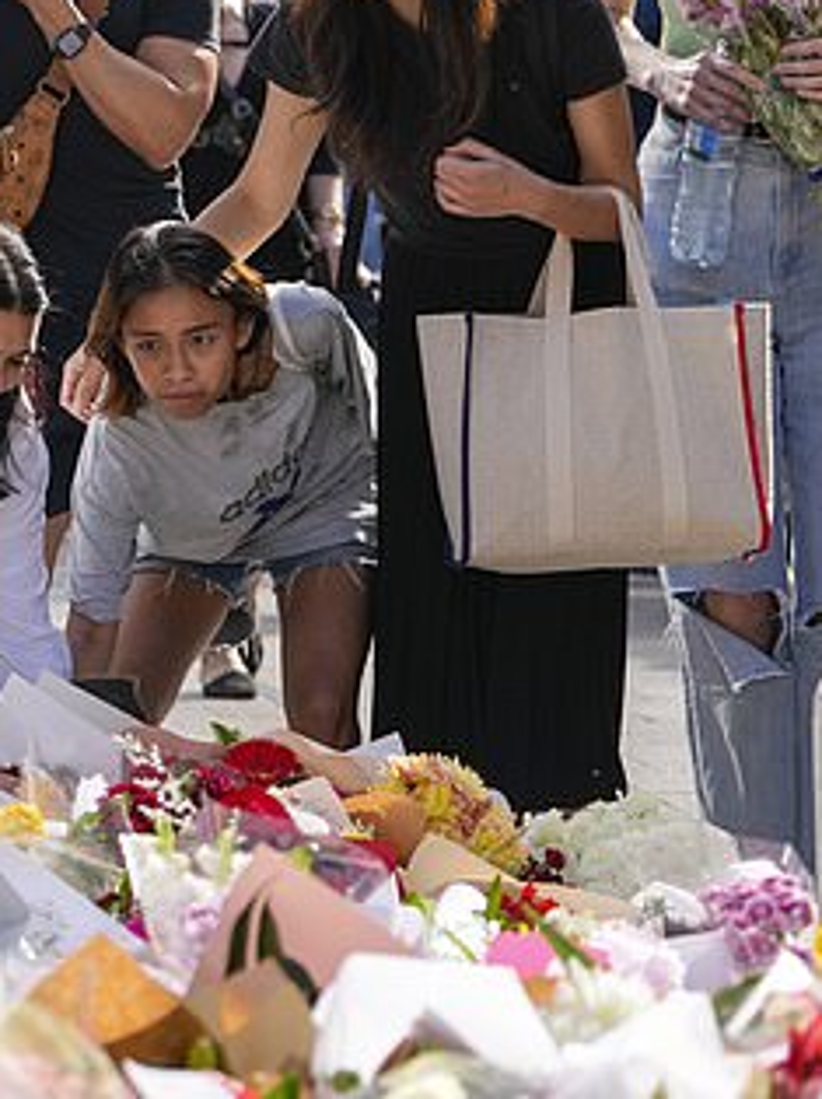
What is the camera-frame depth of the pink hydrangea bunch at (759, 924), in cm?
733.9
